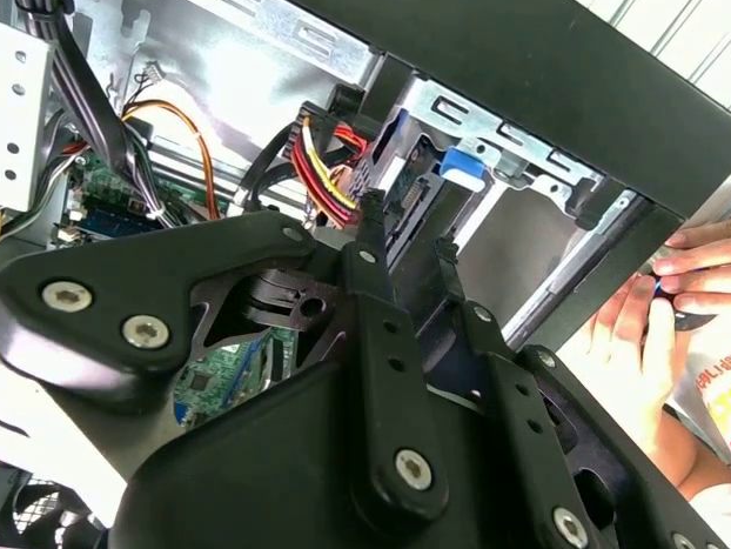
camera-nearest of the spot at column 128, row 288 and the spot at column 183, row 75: The spot at column 128, row 288
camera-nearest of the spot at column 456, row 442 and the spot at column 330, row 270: The spot at column 456, row 442
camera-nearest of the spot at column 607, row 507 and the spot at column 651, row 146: The spot at column 607, row 507
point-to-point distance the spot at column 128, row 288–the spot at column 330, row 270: 5.3 centimeters
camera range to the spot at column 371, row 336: 8.6 centimeters
